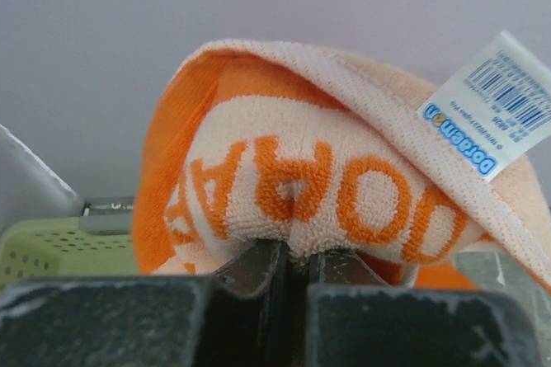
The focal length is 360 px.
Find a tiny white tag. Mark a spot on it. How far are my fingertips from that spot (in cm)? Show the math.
Where the fingertips would meet: pixel (308, 214), depth ≈ 14.9 cm
Tiny white tag: pixel (502, 104), depth ≈ 9.6 cm
Ahead = object depth − fingertip depth = 9.6 − 14.9 = -5.3 cm
Right of the fingertips ≈ 5.5 cm
Down from the fingertips ≈ -3.6 cm
Distance = √(ahead² + right² + down²) = √((-5.3)² + 5.5² + (-3.6)²) = 8.4 cm
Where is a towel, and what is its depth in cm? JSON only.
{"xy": [296, 157], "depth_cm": 9.5}
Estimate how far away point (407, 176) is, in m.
0.098
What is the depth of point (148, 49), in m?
0.240
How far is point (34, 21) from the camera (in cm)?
21.9
